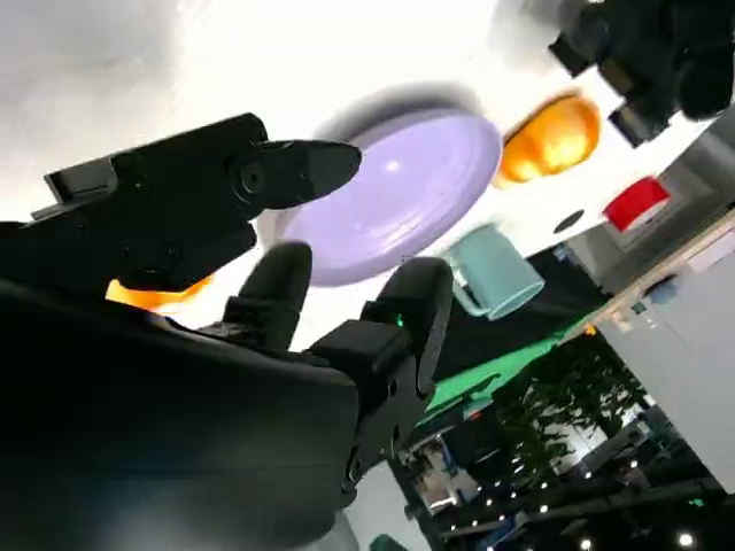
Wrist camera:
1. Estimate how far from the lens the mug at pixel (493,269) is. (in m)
About 0.532 m.
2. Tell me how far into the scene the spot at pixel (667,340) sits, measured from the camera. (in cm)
About 212.2 cm.
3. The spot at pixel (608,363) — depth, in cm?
About 366.2 cm.
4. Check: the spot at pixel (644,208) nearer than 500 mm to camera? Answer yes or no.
No.
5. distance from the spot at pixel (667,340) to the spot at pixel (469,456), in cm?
About 141.0 cm.
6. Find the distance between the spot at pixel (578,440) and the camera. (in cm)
About 389.9 cm.
